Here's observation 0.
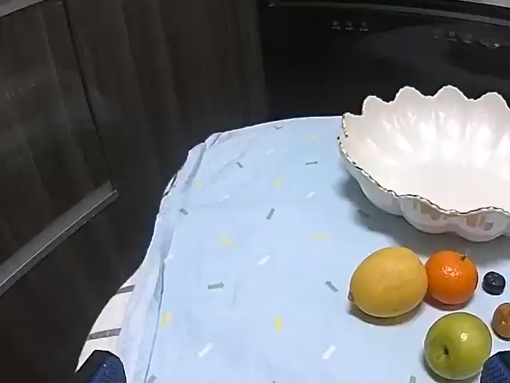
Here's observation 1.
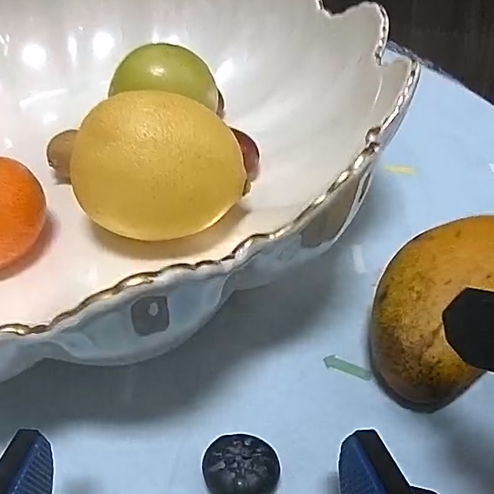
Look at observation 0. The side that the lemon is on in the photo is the right.
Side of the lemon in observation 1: left.
